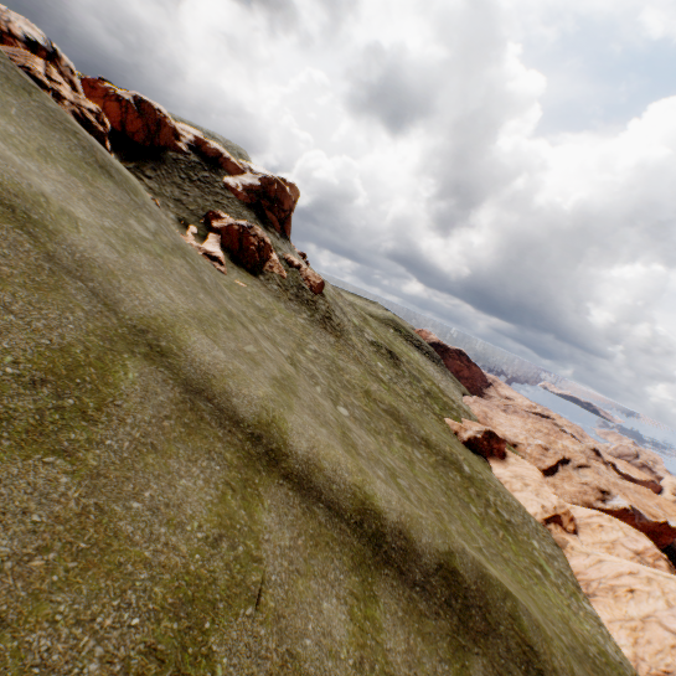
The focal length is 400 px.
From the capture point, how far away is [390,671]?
688 cm

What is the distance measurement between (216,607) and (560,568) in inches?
1288

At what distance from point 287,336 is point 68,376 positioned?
2169cm

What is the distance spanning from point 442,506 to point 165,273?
1769 cm

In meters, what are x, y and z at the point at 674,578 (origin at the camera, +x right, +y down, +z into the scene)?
(24.61, 17.63, 27.82)

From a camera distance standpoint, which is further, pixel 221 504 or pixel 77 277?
pixel 77 277

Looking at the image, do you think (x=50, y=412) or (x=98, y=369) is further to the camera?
(x=98, y=369)

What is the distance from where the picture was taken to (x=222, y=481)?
6.96 metres

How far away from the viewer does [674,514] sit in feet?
199

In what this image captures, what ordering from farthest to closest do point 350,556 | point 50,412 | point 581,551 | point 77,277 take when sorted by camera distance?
point 581,551
point 350,556
point 77,277
point 50,412

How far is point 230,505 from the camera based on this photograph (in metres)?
6.70

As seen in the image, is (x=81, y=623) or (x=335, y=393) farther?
(x=335, y=393)

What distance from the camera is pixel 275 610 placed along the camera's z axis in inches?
227

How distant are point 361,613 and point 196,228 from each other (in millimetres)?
31011

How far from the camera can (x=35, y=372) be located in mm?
5454

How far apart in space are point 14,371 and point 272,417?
217 inches

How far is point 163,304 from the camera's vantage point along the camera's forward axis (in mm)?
10029

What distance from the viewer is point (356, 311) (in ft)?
211

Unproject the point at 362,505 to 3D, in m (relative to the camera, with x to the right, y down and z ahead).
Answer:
(0.64, 4.26, 9.90)

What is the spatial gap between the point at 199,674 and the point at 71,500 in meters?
2.44

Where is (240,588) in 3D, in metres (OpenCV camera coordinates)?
(-1.38, 3.55, 5.52)

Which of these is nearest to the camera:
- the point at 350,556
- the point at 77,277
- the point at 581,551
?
the point at 77,277

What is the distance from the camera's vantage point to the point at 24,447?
472 cm
